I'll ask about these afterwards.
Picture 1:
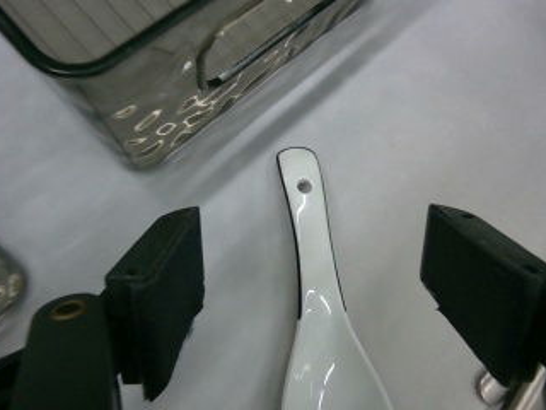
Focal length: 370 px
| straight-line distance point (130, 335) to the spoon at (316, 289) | 10 cm |
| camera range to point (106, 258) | 14 cm |
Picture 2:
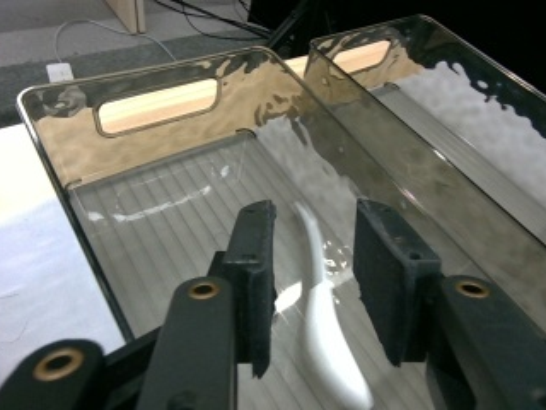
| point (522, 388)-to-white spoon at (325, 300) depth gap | 17 cm |
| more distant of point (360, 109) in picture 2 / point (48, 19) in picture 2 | point (48, 19) in picture 2 |
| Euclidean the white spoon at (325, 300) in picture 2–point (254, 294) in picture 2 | 15 cm |
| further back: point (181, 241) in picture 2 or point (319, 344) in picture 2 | point (181, 241) in picture 2 |
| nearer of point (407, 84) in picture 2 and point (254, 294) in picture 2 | point (254, 294) in picture 2 |
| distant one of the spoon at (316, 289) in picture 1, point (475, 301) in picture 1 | the spoon at (316, 289) in picture 1 |
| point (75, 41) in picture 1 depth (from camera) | 16 cm |
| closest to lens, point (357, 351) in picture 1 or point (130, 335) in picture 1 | point (130, 335) in picture 1 |
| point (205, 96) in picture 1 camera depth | 13 cm |
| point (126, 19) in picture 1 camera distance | 16 cm |
